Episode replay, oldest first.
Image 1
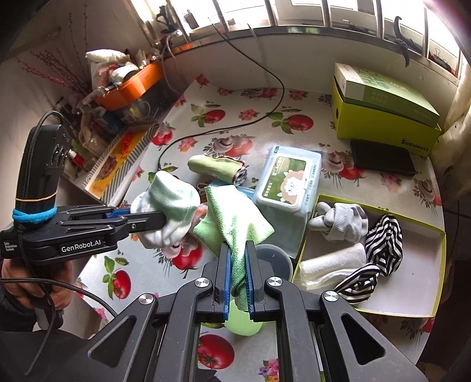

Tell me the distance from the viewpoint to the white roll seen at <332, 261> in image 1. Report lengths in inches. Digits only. 8.3
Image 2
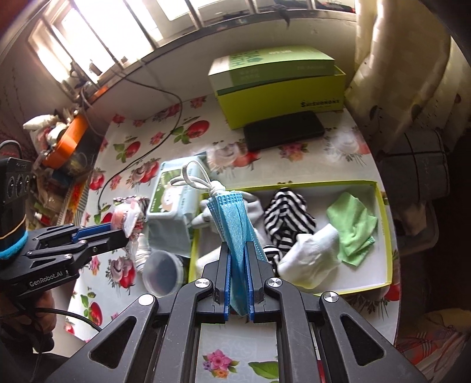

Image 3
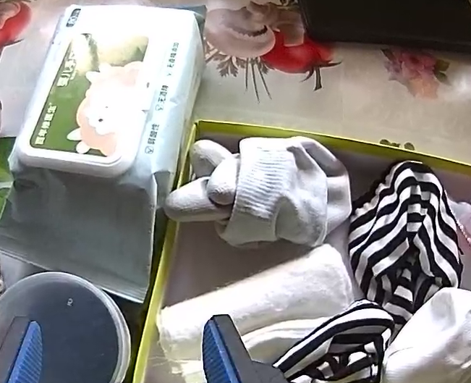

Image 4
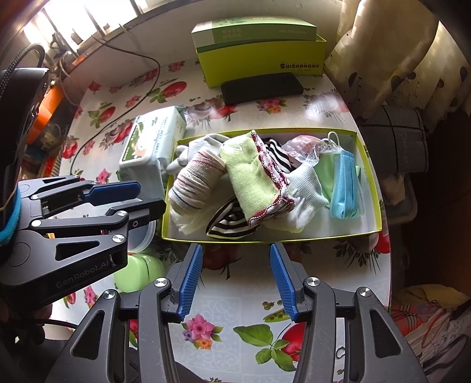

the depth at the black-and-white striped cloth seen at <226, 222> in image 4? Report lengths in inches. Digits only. 8.2
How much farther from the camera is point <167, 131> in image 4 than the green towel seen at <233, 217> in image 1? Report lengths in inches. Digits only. 4.8
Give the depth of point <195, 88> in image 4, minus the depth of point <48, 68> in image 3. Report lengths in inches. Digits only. 5.1
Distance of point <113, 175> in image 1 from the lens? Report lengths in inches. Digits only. 20.2
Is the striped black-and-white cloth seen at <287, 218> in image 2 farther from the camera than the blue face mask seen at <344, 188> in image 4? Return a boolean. True
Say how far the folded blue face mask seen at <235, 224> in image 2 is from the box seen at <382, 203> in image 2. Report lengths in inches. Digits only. 8.8
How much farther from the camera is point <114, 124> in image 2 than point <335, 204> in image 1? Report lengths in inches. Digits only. 10.8
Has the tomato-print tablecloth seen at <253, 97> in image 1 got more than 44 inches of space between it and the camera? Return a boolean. False
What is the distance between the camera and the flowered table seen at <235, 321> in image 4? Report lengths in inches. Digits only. 7.8
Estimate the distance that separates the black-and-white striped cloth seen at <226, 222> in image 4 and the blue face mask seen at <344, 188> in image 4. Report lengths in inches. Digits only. 5.8
